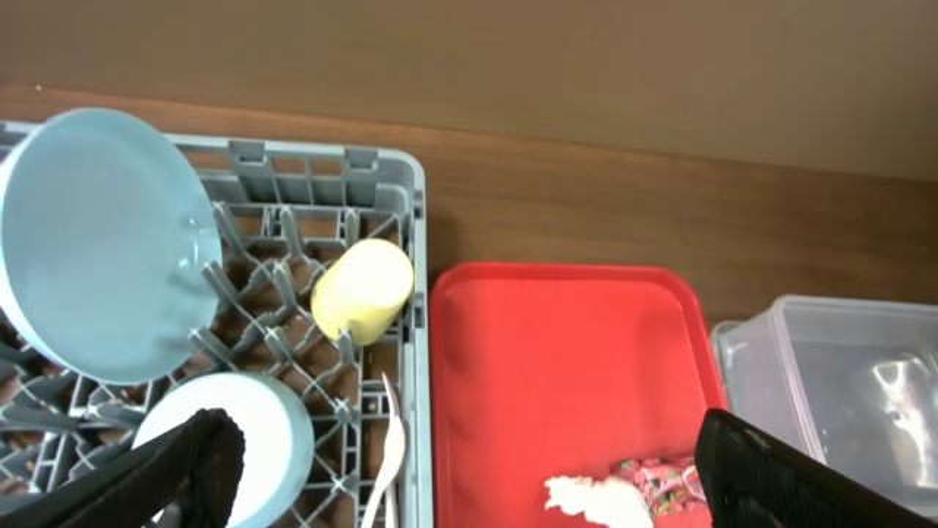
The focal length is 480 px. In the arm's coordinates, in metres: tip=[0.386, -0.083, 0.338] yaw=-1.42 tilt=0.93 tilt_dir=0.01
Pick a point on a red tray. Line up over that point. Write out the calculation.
Red tray: at (578, 387)
Where the gripper would land: (392, 480)
Error right in the image ≈ 0.177 m
Error up in the image ≈ 0.088 m
Image right, in the arm's axes = (cos(yaw), sin(yaw)) = (cos(-1.42), sin(-1.42)) = (0.150, -0.989)
Image up, in the arm's axes = (-sin(yaw), cos(yaw)) = (0.989, 0.150)
Move = error right × image right + error up × image up = 0.177 × (0.150, -0.989) + 0.088 × (0.989, 0.150) = (0.114, -0.162) m
Target = tip + move = (0.386, -0.083) + (0.114, -0.162) = (0.500, -0.245) m
Distance to move = √(0.114² + (-0.162)²) = 0.198 m
Already lined up (within 0.02 m)? 0.198 ≥ 0.02, so no
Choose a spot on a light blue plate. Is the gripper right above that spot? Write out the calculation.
Light blue plate: at (109, 233)
Where the gripper would land: (392, 480)
Error right in the image ≈ -0.211 m
Error up in the image ≈ 0.150 m
Image right, in the arm's axes = (cos(yaw), sin(yaw)) = (cos(-1.42), sin(-1.42)) = (0.150, -0.989)
Image up, in the arm's axes = (-sin(yaw), cos(yaw)) = (0.989, 0.150)
Move = error right × image right + error up × image up = -0.211 × (0.150, -0.989) + 0.150 × (0.989, 0.150) = (0.117, 0.231) m
Target = tip + move = (0.386, -0.083) + (0.117, 0.231) = (0.503, 0.148) m
Distance to move = √(0.117² + 0.231²) = 0.259 m
Lined up (within 0.02 m)? 0.259 ≥ 0.02, so no
